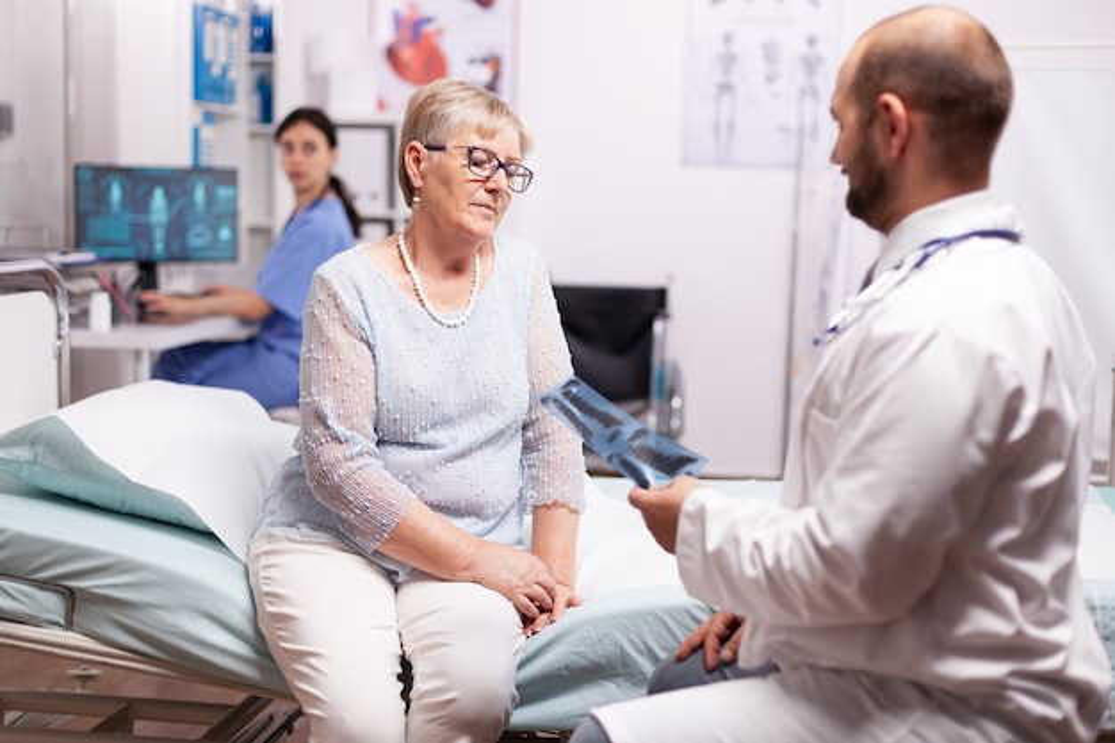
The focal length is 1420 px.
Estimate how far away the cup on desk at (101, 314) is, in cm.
393.4
